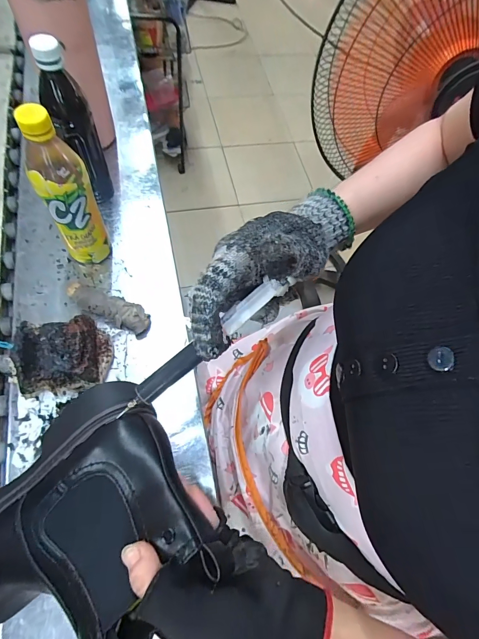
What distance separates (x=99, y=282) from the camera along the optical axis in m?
0.48

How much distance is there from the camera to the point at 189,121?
5.433 feet

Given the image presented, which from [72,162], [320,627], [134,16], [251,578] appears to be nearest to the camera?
[320,627]

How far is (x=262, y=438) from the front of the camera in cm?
31.9

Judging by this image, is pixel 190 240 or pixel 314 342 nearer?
pixel 314 342

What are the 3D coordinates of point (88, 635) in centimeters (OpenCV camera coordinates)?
(-9.6, 20.2, 20.9)

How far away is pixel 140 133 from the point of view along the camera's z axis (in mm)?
619

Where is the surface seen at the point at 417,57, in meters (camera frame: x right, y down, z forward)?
(0.300, -0.443, 0.561)

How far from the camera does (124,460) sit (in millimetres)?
239

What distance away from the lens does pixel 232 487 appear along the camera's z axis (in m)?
0.39

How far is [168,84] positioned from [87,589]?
1487 millimetres

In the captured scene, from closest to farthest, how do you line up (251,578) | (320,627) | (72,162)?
1. (320,627)
2. (251,578)
3. (72,162)

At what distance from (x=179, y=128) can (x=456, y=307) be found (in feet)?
5.34

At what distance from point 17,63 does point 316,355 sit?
0.92m

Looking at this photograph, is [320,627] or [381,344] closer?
[381,344]

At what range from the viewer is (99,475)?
0.24 metres

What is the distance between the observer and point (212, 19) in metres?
2.16

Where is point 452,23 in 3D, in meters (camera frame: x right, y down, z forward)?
(0.332, -0.462, 0.519)

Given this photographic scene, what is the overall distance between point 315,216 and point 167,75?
1.27m

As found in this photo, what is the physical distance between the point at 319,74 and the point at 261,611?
0.73 metres

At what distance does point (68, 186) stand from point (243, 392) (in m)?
0.30

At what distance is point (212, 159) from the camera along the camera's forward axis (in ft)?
5.36
